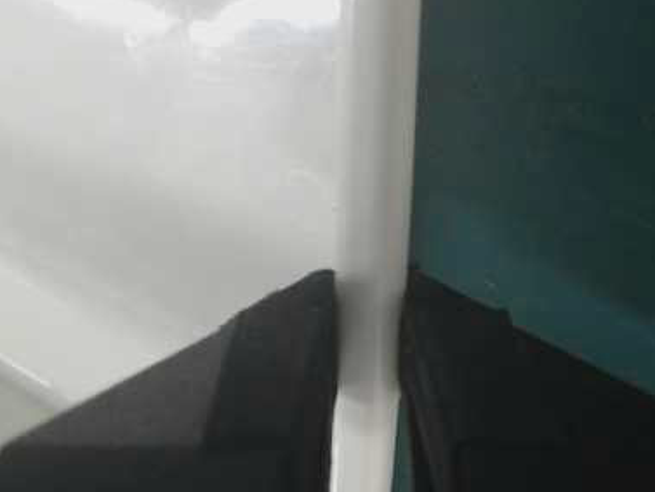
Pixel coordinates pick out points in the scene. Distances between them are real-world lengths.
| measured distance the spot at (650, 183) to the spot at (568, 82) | 18 mm |
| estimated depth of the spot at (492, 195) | 169 mm |
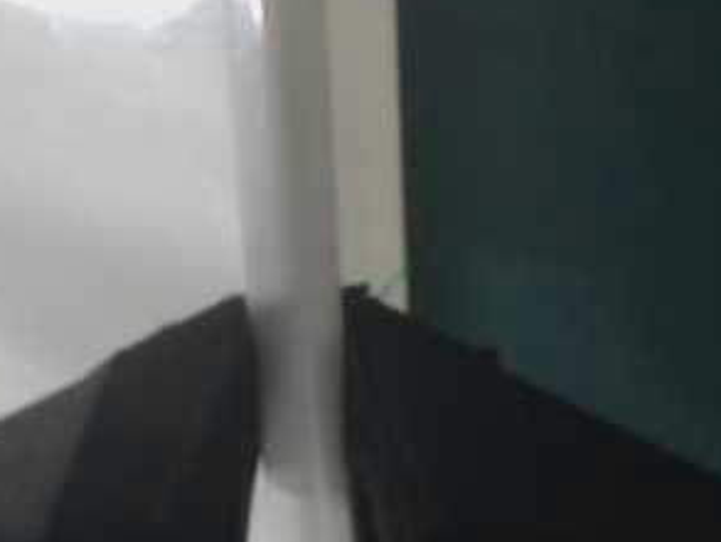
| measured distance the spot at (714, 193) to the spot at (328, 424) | 45 mm |
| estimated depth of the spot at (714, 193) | 163 mm |
